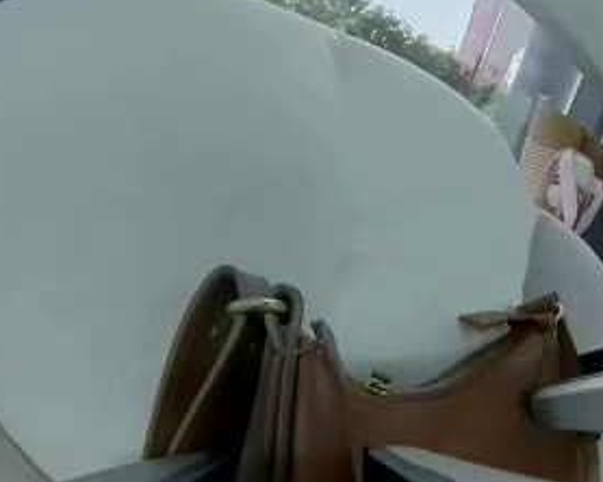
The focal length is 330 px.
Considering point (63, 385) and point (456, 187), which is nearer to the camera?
point (63, 385)

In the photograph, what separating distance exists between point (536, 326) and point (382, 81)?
0.192 m

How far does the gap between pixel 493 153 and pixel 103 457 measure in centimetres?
32.8

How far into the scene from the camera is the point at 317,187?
0.168 m

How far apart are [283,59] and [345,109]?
4.6 centimetres

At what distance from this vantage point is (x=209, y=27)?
0.486 ft

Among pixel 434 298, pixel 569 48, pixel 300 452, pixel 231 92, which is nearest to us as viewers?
pixel 300 452

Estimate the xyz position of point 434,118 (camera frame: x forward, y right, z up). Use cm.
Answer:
(22.8, 9.7, 9.2)

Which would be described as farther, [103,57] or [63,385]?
[103,57]

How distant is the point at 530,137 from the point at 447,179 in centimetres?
63.3

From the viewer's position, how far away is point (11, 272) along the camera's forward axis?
0.090 metres

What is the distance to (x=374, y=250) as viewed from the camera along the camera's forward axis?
185 millimetres

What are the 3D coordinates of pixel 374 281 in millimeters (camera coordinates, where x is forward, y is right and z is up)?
(183, 42, -22)

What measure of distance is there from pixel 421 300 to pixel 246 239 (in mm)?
124

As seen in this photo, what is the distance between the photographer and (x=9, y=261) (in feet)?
0.296

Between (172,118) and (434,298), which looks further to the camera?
(434,298)

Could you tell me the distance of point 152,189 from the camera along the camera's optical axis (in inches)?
4.76

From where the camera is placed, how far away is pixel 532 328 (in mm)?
181

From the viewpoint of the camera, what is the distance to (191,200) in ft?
0.424

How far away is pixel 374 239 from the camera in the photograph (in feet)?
0.609

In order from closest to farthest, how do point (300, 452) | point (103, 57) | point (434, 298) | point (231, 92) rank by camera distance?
point (300, 452), point (103, 57), point (231, 92), point (434, 298)

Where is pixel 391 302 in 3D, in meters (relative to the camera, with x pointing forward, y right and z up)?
(0.188, 0.054, -0.036)

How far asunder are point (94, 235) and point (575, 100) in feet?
4.187
